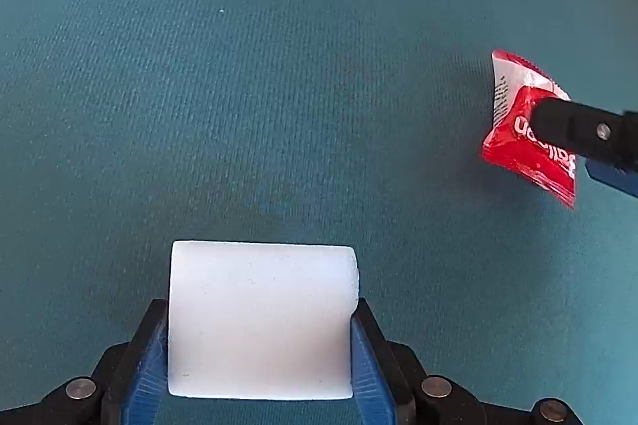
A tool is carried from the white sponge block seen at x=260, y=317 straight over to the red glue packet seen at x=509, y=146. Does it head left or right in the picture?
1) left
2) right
2)
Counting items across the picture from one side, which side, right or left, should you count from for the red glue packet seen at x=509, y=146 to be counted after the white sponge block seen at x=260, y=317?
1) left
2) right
1)
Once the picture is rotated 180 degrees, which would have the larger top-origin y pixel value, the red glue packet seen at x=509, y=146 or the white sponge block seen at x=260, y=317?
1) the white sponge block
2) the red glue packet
2)
